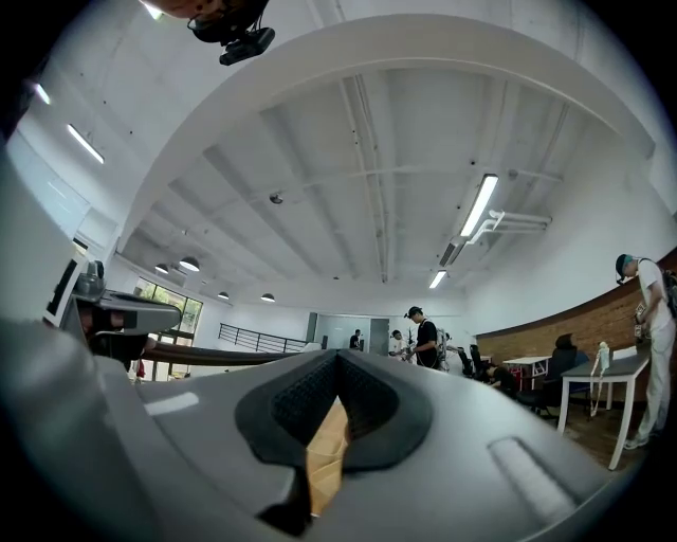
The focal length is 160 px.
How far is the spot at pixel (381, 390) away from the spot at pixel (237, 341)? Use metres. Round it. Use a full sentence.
The spot at pixel (381, 390) and the spot at pixel (237, 341) sit about 7.4 m from each other.
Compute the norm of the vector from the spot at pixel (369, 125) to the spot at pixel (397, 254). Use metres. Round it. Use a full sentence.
From the spot at pixel (369, 125) to the spot at pixel (397, 254) it is 3.1 m.
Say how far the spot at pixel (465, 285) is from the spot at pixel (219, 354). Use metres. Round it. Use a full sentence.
The straight-line distance between the spot at pixel (465, 285) and the spot at pixel (219, 354) is 6.1 m.
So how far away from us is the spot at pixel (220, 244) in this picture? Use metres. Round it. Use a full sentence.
From the look of it, the spot at pixel (220, 244) is 4.0 m from the camera.
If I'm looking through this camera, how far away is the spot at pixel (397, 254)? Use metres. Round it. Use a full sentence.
In camera coordinates, the spot at pixel (397, 254) has a depth of 4.0 m.
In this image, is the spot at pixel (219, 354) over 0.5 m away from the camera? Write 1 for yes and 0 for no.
1
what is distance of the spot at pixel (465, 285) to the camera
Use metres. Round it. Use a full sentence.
The spot at pixel (465, 285) has a depth from the camera of 4.4 m.
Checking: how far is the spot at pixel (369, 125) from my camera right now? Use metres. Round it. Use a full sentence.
The distance between the camera and the spot at pixel (369, 125) comes out to 1.4 m.
